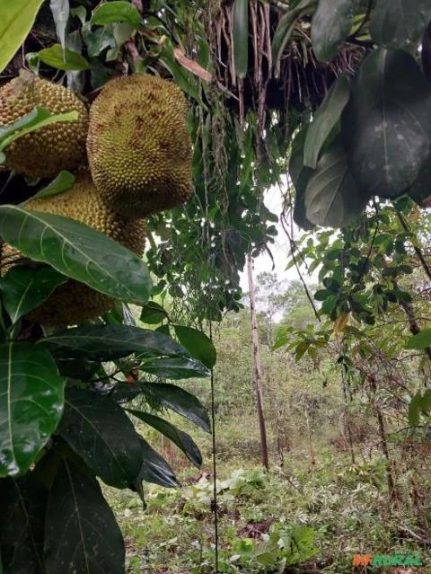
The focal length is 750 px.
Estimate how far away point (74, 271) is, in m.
1.54
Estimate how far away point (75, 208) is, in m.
1.85
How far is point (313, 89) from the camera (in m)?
2.71
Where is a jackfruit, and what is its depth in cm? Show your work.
Pixel: (141, 145)
Opposite edges: (134, 75), (146, 214)
Size in the image = √((146 − 134)² + (214 − 75)²) = 140 px
Physical size ≈ 34.0 cm
Distance = focal length × physical size / size in the image = 750 × 34.0 / 140 = 182.1 cm
